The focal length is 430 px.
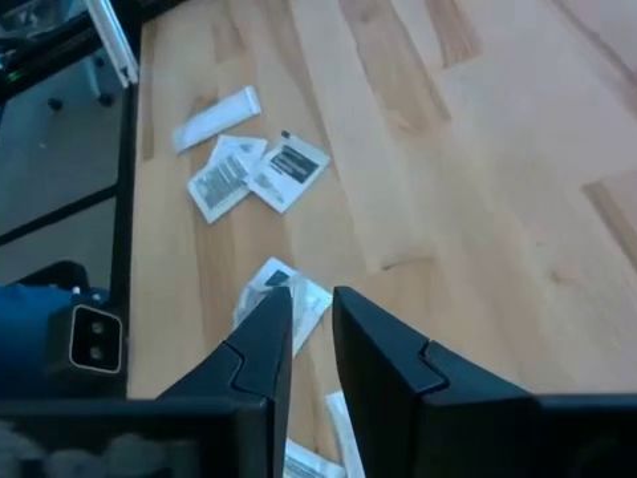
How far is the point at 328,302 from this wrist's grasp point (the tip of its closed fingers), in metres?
0.169

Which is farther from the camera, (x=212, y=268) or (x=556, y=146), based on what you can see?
(x=212, y=268)

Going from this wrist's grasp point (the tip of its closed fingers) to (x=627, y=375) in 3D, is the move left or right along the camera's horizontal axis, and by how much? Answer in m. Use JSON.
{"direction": "right", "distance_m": 0.143}

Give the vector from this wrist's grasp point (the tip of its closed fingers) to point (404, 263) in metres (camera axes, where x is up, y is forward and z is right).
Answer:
(0.002, 0.164, 0.052)

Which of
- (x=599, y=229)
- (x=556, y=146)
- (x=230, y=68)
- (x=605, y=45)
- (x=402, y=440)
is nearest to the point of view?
(x=402, y=440)

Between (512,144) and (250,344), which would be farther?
(512,144)

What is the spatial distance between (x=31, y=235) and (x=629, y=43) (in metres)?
2.004

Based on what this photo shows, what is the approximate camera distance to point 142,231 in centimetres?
36.1

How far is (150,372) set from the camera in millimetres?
296

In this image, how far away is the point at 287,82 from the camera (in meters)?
0.384

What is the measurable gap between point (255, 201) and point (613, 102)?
0.792 ft

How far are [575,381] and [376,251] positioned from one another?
0.406 ft

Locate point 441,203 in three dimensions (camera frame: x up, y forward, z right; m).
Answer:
(0.023, 0.284, 0.077)

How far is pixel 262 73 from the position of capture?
0.401 meters

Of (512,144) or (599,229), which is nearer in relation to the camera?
(599,229)

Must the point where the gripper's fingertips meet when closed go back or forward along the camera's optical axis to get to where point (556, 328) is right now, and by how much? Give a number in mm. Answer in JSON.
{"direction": "forward", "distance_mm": 123}

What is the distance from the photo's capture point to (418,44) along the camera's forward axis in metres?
0.352

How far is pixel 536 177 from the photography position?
27.2 cm

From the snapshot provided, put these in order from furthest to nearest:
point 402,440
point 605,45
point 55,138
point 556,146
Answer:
1. point 55,138
2. point 605,45
3. point 556,146
4. point 402,440

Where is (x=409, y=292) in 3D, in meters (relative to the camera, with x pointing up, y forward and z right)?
(-0.032, 0.265, 0.053)

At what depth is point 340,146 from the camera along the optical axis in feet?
1.089

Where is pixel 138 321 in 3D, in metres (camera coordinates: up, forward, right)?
(-0.063, 0.320, -0.138)

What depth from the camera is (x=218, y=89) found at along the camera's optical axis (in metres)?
0.414

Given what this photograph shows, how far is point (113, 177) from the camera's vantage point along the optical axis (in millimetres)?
1688

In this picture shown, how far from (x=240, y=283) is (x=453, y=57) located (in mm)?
232

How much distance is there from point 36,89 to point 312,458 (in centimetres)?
275.6

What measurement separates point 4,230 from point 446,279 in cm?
213.4
